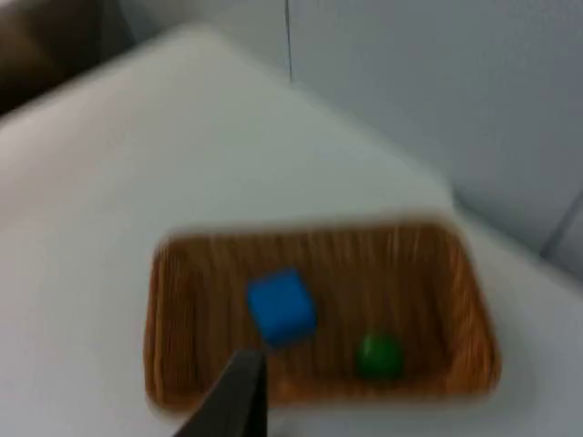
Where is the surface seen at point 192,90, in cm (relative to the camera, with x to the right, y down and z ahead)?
(-13.5, -20.0, 77.2)

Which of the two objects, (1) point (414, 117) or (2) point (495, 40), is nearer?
(2) point (495, 40)

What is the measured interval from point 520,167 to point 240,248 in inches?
11.41

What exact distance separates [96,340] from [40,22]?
0.636 m

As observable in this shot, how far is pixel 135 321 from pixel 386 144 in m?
0.363

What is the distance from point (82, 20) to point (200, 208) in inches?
23.06

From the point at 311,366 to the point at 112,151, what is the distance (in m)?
0.388

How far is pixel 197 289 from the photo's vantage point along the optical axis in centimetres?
56.4

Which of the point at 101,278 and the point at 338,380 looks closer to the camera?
the point at 338,380

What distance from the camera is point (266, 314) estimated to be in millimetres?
486

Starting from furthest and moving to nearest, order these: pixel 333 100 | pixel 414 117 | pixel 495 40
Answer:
1. pixel 333 100
2. pixel 414 117
3. pixel 495 40

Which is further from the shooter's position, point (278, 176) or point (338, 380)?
point (278, 176)

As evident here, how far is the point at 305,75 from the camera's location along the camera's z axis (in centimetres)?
73.3

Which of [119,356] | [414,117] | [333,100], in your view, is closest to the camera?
[119,356]

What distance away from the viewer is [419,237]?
546 millimetres

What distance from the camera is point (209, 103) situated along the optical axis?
753mm

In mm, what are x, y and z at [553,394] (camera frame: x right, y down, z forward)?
(233, 143, 498)

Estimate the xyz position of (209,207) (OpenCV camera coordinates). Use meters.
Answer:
(-0.095, -0.032, 0.645)

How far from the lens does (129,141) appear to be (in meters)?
0.717

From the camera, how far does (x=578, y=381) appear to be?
50.4 centimetres

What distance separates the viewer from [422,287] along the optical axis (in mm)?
549

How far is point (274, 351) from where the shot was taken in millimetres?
519

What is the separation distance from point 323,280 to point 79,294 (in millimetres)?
256
